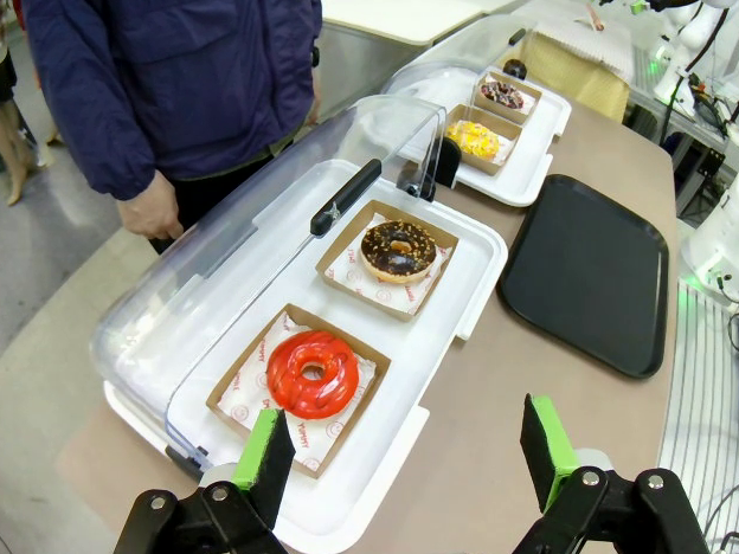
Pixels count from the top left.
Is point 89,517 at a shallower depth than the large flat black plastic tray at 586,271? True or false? False
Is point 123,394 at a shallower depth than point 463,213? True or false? True
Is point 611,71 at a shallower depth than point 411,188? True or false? False
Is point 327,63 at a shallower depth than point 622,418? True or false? False
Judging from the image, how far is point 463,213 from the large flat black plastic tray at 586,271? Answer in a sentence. In the real scene, point 463,213 and the large flat black plastic tray at 586,271 are separated by 0.204 m, point to point.
